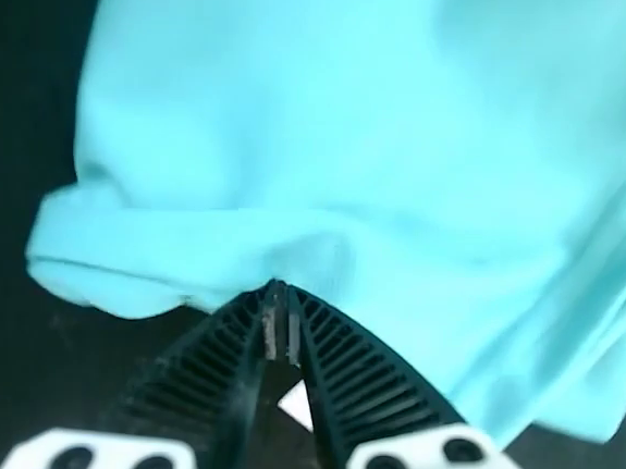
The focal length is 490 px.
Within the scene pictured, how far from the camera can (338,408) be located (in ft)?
0.291

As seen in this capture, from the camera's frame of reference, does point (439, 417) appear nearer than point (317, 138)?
Yes

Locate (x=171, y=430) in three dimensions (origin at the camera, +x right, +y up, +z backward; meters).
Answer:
(-0.024, -0.033, -0.083)

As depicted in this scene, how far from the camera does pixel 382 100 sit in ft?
0.459

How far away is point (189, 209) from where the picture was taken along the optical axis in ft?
0.460

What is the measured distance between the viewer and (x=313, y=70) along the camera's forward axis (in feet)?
0.445

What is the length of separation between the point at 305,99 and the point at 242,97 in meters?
0.018

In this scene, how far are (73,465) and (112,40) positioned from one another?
104 millimetres

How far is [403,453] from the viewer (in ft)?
0.255

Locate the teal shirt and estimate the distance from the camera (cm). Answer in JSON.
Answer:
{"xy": [340, 126], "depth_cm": 14.0}

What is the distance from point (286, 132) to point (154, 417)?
8.2 centimetres

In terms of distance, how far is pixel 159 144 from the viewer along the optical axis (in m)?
0.136

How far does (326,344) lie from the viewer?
105 mm

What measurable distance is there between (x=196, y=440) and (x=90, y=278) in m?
0.078

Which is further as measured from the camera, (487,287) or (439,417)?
(487,287)

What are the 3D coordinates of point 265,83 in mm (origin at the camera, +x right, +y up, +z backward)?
(-13, 42, -135)

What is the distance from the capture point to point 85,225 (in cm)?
14.0
